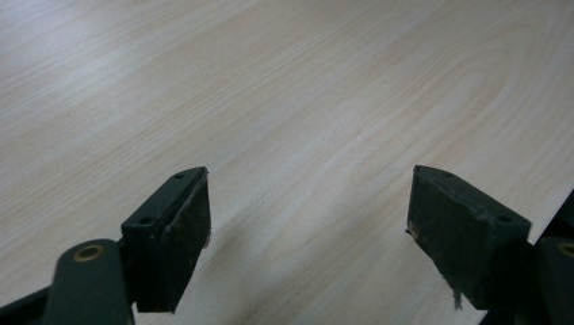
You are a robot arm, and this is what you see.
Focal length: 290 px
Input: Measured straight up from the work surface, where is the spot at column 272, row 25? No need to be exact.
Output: approximately 0 cm
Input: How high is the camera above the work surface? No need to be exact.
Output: approximately 12 cm
